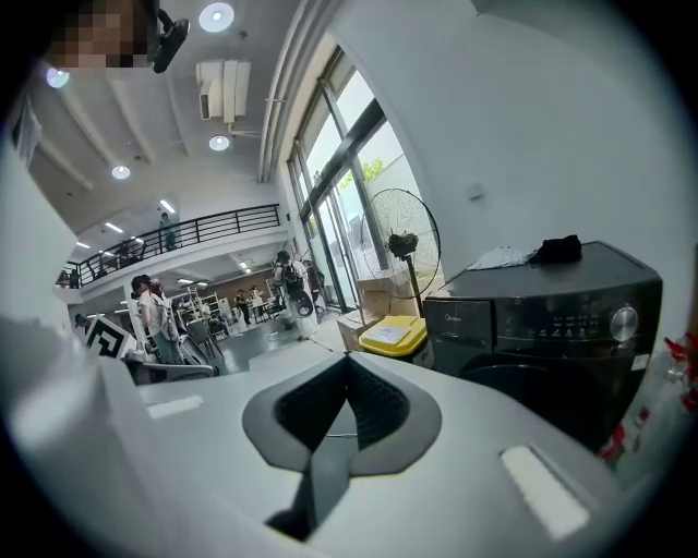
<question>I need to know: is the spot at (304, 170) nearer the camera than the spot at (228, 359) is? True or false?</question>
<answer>False.</answer>
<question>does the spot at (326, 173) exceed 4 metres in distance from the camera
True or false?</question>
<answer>False.</answer>
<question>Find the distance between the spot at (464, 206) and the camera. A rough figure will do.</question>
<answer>Estimated at 0.9 metres.</answer>
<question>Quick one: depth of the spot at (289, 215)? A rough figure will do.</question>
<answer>Looks like 4.5 metres.</answer>
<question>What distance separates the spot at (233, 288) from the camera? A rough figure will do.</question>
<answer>The camera is 5.8 metres from the spot at (233, 288).</answer>
